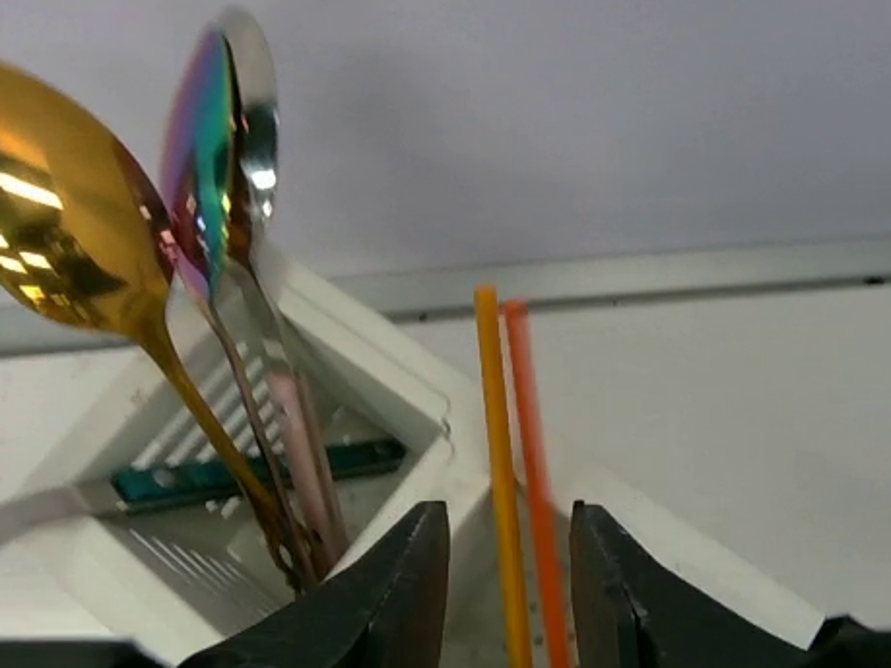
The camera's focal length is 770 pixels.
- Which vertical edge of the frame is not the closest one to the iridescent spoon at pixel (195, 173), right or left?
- right
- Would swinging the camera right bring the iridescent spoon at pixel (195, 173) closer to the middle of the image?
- no
